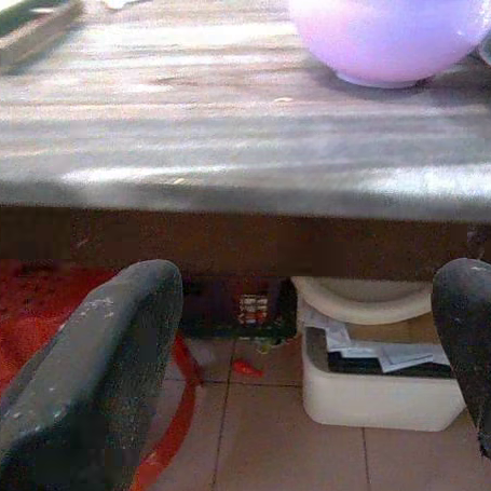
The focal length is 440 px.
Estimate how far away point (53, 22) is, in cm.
34.9
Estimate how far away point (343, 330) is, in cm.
69.0
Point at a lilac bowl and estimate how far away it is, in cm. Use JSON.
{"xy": [396, 38], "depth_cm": 24.4}
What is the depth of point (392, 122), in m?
0.251
